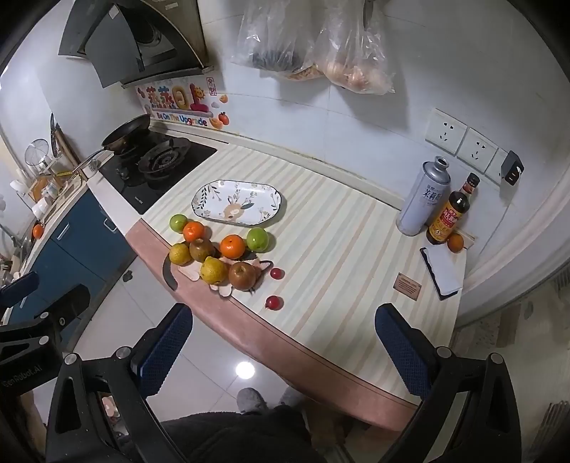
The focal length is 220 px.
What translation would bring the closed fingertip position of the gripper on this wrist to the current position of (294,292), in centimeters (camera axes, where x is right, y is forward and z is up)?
(2.4, 37.2, -7.9)

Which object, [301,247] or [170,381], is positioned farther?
[170,381]

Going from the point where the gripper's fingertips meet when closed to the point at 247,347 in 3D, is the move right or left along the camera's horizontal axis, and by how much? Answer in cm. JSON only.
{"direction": "left", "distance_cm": 8.0}

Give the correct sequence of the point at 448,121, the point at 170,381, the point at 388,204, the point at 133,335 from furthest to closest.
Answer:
the point at 133,335 → the point at 170,381 → the point at 388,204 → the point at 448,121

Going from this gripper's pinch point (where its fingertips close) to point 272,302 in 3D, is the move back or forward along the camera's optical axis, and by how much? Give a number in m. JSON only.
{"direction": "forward", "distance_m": 0.341}

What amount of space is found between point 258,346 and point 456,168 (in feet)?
2.09

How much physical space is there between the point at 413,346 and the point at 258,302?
443 mm

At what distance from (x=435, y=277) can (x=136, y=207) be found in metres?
1.00

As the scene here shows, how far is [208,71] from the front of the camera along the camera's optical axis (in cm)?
53.1

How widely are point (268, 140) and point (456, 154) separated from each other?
62.0cm

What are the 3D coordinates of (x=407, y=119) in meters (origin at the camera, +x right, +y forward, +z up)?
(0.297, 0.406, 0.293)

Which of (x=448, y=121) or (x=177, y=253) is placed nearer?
(x=448, y=121)

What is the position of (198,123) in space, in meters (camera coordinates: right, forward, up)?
(-0.402, 0.876, 0.561)

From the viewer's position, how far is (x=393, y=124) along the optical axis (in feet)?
1.44

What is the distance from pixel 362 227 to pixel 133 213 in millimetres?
778

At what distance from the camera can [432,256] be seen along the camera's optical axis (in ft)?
1.67

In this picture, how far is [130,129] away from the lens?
3.037 ft

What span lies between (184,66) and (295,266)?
2.484 ft

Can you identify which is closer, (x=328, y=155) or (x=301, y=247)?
(x=301, y=247)

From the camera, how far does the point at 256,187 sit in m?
0.66

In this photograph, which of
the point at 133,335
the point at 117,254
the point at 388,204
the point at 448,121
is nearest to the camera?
the point at 448,121

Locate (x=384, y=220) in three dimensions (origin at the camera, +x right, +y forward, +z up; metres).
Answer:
(0.296, 0.601, 0.064)

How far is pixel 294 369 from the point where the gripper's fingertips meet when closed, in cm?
35.9

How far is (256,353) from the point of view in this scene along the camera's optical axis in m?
0.43

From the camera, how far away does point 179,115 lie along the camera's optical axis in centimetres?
90.7

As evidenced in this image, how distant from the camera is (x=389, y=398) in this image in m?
0.35

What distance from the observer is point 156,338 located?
0.260ft
